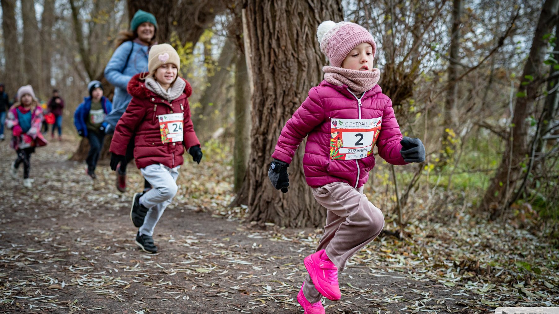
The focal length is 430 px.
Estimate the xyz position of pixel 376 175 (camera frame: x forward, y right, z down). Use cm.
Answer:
(577, 132, 25)

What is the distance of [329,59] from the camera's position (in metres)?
2.83

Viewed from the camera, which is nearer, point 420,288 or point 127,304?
point 127,304

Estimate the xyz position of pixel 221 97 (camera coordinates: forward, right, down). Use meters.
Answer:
(13.00, -1.76, -1.81)

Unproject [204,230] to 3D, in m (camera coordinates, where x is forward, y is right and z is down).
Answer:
(5.03, -0.88, 0.87)

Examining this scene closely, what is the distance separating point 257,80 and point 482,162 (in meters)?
4.74

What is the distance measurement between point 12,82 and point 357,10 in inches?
716

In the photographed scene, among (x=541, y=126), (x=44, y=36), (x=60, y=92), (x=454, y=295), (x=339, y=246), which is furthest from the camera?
(x=60, y=92)

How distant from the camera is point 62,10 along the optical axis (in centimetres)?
1820

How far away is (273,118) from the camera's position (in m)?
4.89

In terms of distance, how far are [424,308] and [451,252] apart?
74.9 inches

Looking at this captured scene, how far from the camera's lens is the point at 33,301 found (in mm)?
2898

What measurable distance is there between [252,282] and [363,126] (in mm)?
1585

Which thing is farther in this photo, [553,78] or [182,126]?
[553,78]

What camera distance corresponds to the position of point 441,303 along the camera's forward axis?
10.2ft

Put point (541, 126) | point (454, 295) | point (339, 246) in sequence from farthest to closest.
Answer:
point (541, 126), point (454, 295), point (339, 246)

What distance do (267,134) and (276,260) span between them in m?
1.58

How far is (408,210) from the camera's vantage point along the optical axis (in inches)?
214

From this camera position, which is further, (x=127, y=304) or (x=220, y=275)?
(x=220, y=275)

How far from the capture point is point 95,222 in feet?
17.4

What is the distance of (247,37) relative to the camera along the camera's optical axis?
5125 mm

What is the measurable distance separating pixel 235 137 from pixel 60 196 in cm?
296

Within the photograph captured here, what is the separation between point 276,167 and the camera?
2652mm
